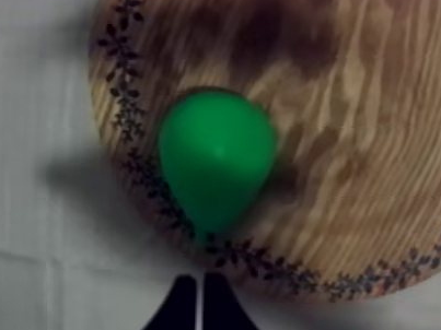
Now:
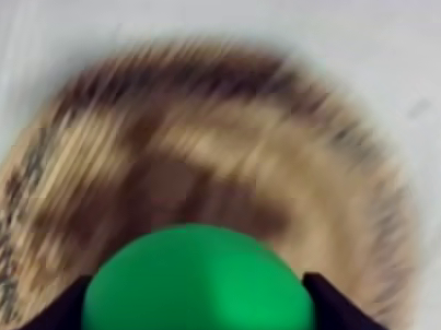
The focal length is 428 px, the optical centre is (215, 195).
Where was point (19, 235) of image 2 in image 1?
[136, 38]
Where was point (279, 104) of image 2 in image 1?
out of view
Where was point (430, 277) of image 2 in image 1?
out of view
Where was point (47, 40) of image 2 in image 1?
out of view
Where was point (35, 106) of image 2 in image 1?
out of view
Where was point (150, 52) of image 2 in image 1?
out of view
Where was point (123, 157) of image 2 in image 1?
out of view
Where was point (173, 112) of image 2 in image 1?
out of view
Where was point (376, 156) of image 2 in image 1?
out of view
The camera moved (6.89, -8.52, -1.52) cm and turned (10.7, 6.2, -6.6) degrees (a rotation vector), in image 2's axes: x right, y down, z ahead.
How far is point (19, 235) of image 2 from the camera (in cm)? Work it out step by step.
Match in image 1: (136, 38)
Lens distortion: too large to triangulate
Depth ~ 27.5 cm
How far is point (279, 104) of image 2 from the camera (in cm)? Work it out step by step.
Match in image 1: out of view, so can't triangulate
Depth ~ 26.7 cm
